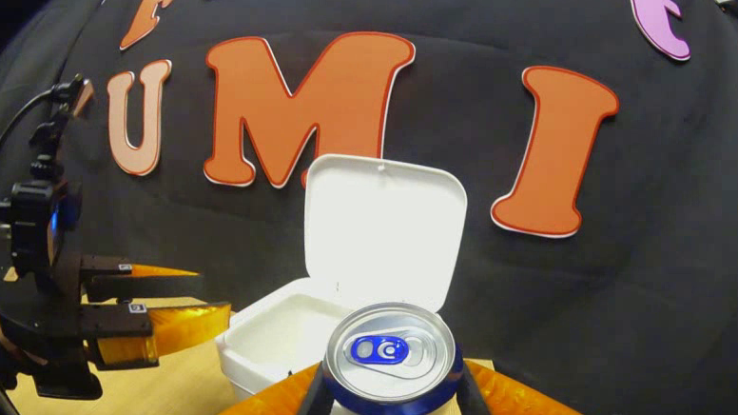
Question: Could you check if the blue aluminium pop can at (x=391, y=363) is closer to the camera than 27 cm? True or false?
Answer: true

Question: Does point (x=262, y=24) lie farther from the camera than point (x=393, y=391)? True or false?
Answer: true

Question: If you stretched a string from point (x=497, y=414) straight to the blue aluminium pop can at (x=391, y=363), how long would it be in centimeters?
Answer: 5.2 cm

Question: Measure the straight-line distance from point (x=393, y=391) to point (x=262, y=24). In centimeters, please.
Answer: 55.5 cm

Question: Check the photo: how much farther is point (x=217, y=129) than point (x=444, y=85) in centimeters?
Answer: 9.4 cm

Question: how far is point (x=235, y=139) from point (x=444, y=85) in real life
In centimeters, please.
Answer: 34.6 cm

